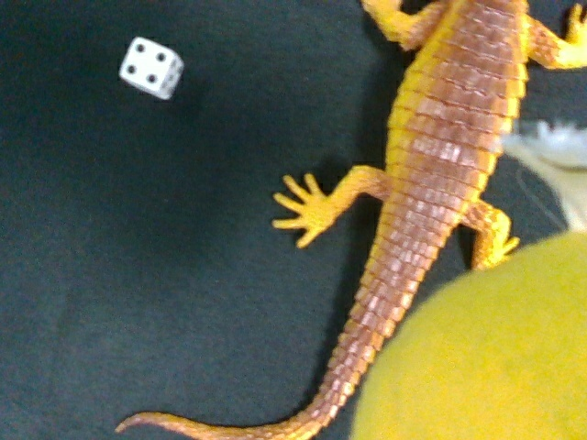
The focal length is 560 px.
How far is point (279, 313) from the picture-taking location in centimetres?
22.0

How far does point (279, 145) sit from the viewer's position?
0.220 m

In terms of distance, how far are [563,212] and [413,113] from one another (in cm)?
7.5

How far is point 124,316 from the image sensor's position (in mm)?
221

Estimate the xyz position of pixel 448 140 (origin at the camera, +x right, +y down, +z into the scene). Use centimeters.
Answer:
(5.2, -2.7, 18.8)

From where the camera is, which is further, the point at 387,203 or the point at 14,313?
the point at 14,313

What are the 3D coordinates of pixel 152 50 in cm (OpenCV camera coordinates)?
(-5.2, -6.2, 20.5)

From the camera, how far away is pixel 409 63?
8.58 inches

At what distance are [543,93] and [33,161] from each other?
200 mm

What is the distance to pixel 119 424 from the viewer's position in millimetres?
221

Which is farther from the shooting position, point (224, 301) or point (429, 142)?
point (224, 301)

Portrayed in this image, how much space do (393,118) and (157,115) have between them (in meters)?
0.092

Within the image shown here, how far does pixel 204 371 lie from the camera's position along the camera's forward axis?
0.221 metres

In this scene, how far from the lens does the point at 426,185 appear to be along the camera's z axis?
0.192 m

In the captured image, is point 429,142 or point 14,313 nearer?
point 429,142

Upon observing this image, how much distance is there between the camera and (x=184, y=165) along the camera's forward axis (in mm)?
221

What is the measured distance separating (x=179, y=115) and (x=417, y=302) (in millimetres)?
119

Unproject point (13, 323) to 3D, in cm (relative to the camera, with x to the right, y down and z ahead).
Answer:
(-11.1, 4.0, 22.2)

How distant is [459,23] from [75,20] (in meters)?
0.146

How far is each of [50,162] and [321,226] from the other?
0.110 m

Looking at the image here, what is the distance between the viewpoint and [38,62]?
22.2cm
